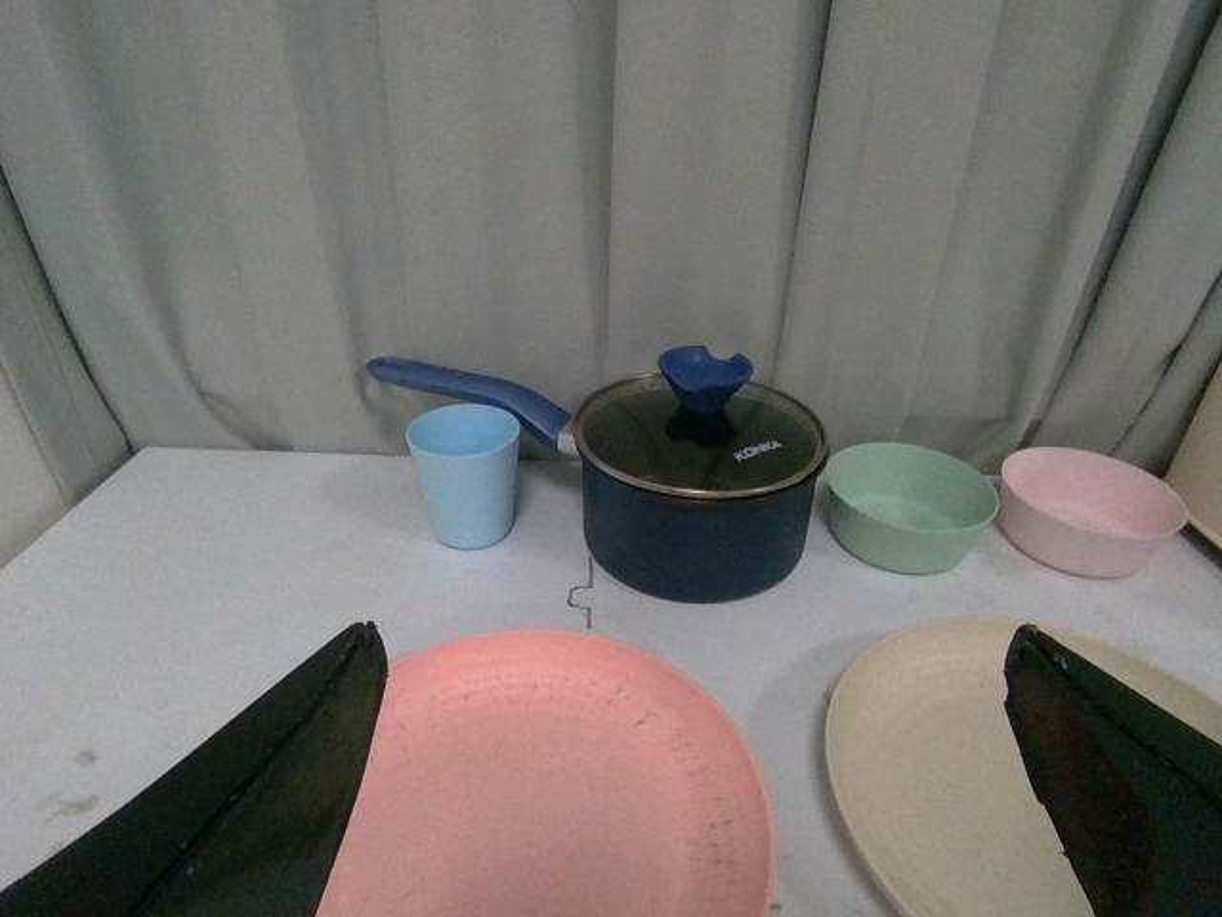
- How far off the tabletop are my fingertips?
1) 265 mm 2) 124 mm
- 1
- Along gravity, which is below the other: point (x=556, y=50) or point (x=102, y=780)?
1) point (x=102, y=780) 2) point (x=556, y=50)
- 1
